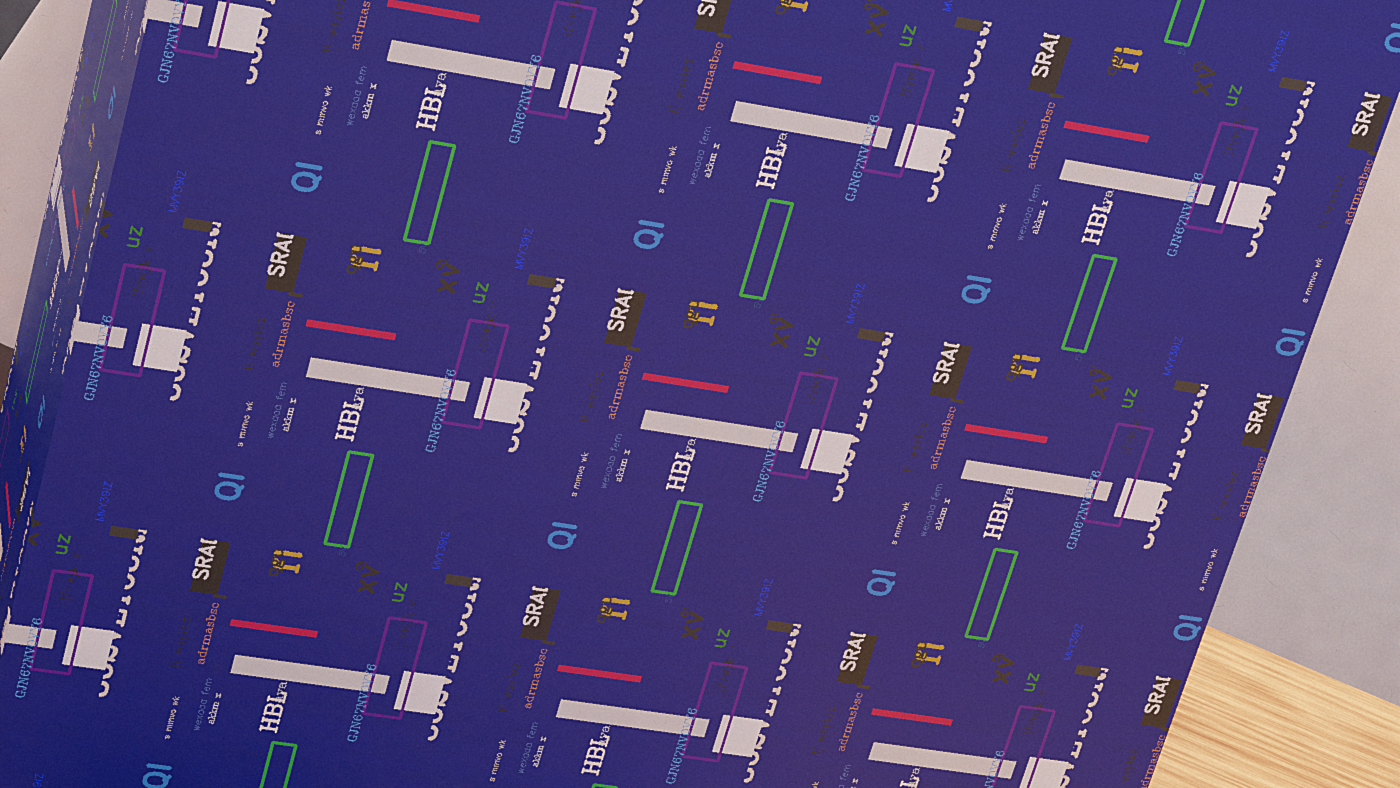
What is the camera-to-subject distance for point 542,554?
2.398 ft

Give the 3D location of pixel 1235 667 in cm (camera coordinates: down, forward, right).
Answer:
(6.4, 104.8, 12.6)

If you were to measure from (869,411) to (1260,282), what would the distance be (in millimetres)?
67

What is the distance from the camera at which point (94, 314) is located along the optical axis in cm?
69.6

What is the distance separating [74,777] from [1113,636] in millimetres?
176

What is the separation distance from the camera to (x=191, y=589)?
2.370ft

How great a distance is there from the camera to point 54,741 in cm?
73.1

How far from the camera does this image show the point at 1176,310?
0.731 metres

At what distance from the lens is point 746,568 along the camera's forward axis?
739mm

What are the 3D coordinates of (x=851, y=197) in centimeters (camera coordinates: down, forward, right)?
(-3.1, 71.0, 2.4)

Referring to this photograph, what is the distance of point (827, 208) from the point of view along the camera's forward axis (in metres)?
0.710

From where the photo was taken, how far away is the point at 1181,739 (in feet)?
3.310

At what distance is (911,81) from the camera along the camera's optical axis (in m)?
0.702

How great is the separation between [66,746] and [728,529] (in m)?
0.114

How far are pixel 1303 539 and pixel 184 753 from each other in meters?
0.512

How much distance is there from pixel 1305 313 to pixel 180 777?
20.1 centimetres

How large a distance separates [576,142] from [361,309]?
43 mm

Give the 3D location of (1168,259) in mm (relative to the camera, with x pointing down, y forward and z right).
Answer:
(-22, 726, 76)
